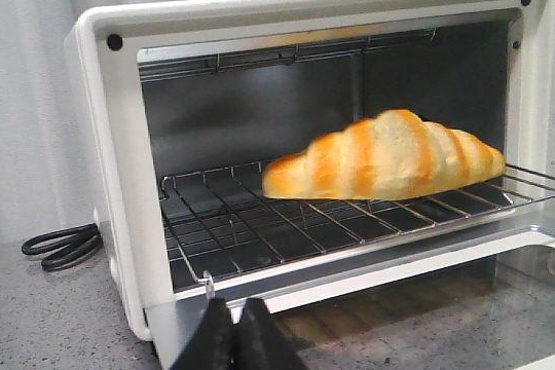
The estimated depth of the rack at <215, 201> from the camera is 553 mm.
